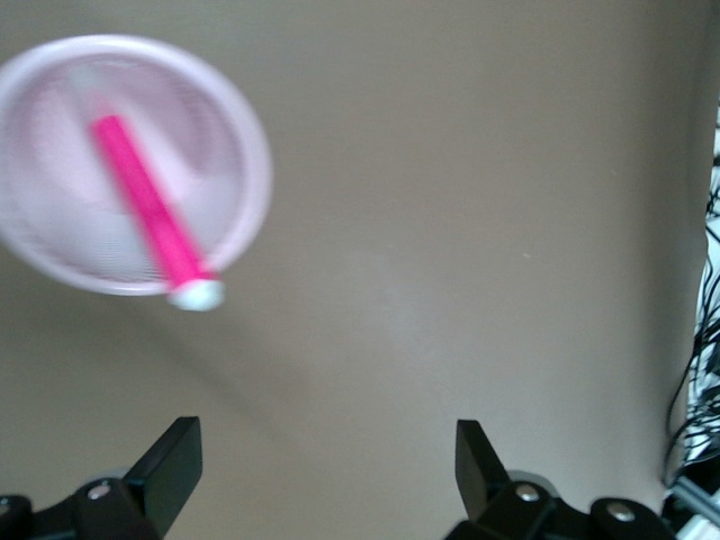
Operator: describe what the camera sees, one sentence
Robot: A blurry pink pen-like object with a white end lies across a round pale pink mesh container on a plain beige surface, with two black gripper fingers at the bottom and tangled dark wires at the right.
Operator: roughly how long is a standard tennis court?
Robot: A standard tennis court is about 23.8 metres (78 feet) long.
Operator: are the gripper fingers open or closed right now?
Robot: open
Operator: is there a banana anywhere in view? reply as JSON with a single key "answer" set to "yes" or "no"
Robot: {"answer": "no"}
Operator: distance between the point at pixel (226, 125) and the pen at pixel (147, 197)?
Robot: 2 inches.
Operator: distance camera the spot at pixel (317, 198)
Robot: 12 inches.
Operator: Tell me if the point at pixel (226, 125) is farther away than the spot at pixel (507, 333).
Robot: No.
